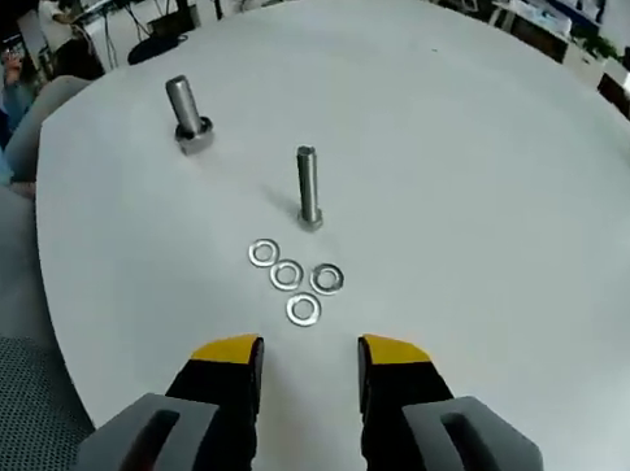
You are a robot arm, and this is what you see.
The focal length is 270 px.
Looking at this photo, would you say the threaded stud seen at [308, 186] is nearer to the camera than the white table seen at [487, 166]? Yep.
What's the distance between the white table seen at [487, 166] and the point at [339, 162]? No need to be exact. 5 inches.
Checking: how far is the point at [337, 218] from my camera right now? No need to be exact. 7 inches.
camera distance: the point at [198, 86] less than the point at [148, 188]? Nope.
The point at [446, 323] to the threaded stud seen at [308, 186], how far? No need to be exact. 4 inches.
